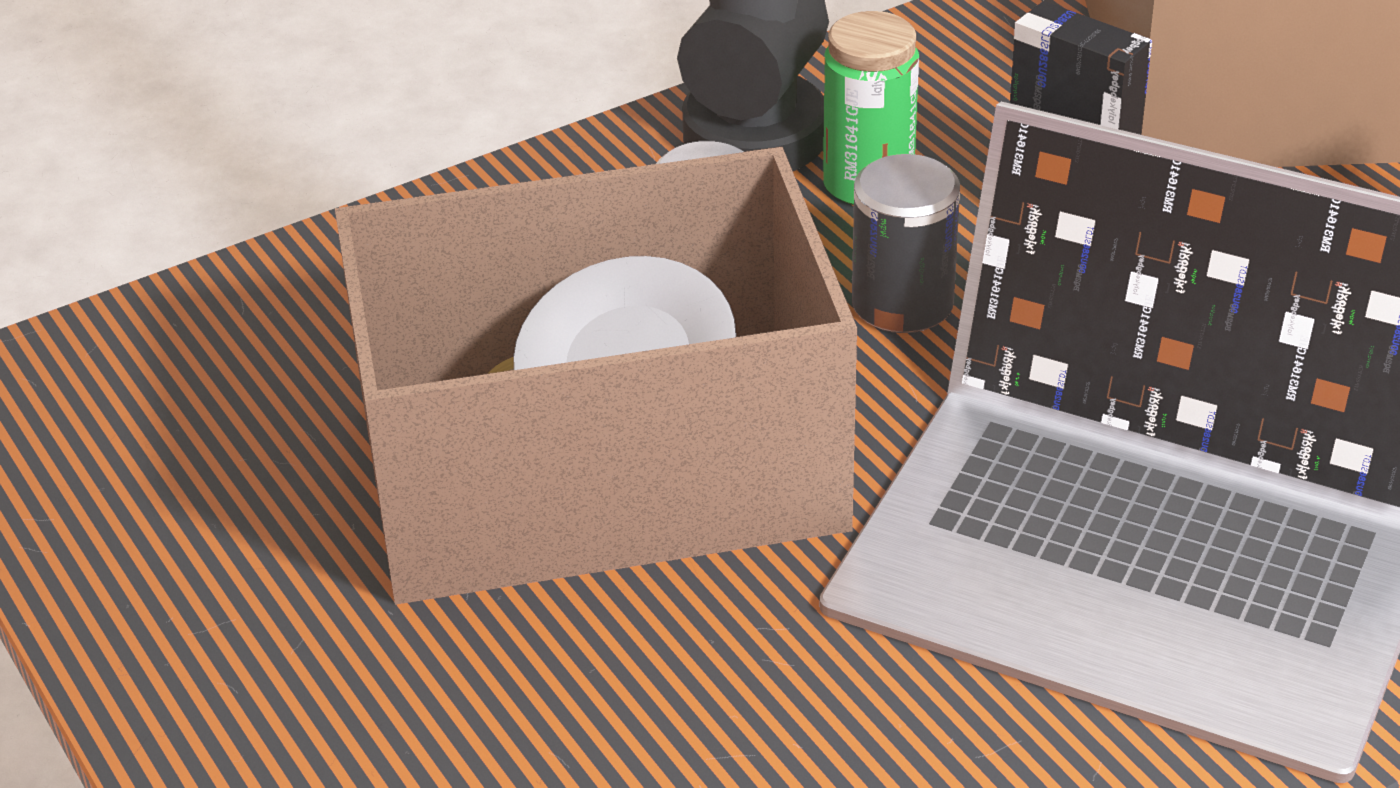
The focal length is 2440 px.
From the lens, the can near (905,242) is about 5.6 feet away.
Taking depth into account, the jar near (867,96) and the can near (905,242) are 0.5 feet apart.
The depth of the laptop near (1161,446) is 5.3 feet.
